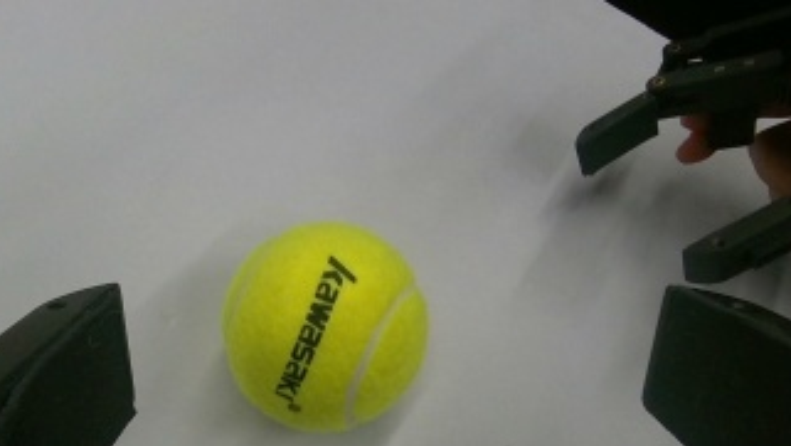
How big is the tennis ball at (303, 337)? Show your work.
True size ≈ 6.1 cm
Opposite edges: (233, 373), (416, 282)
Size in pixels = sqrt((416 - 233)^2 + (373 - 282)^2) = 204 px
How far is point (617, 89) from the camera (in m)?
0.343
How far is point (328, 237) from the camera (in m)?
0.157
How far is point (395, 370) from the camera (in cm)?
15.4
